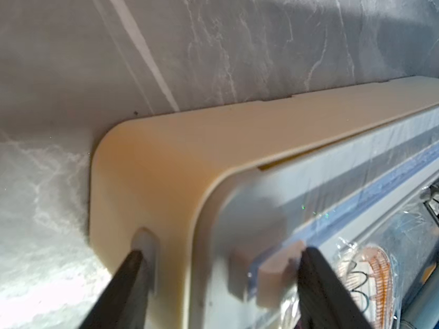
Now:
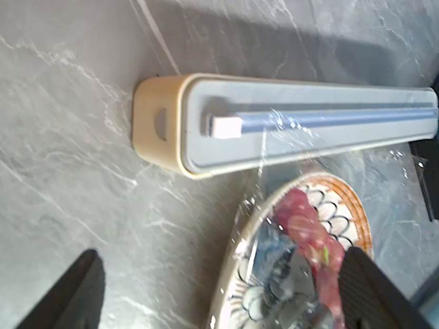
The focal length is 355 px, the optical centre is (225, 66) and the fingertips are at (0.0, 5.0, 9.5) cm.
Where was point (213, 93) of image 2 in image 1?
[256, 196]
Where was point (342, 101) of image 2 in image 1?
[401, 141]
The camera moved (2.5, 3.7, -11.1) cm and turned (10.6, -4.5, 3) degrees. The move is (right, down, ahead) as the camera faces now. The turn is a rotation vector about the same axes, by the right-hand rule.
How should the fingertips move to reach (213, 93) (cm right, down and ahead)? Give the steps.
In image 1: (256, 196)
Lens distortion: small
Corrected for the turn = (256, 196) rotated by (-10.6, 4.5, -3) degrees = (298, 276)
Parallax in y = 276 - 93 = 183 px
Pixels from centre = 276 - 66 = 210 px
Depth = (focal length * move down - pixels from centre * move ahead) / parallax = (355 * 3.7 - 210 * (-11.1)) / 183 = (1313.5 - (-2331)) / 183 = 3644.5 / 183 = 19.9 cm
Right of the camera = (x - centre x) * depth / focal length = (213 - 225) * 19.9 / 355 = -0.7 cm
Down from the camera = (y - centre y) * depth / focal length = (93 - 66) * 19.9 / 355 = 1.5 cm
Offset = (right, down, depth) - fingertips = (-0.7, 1.5, 19.9) - (0.0, 5.0, 9.5) = (-0.7, -3.5, 10.4) cm
Between the fingers? no
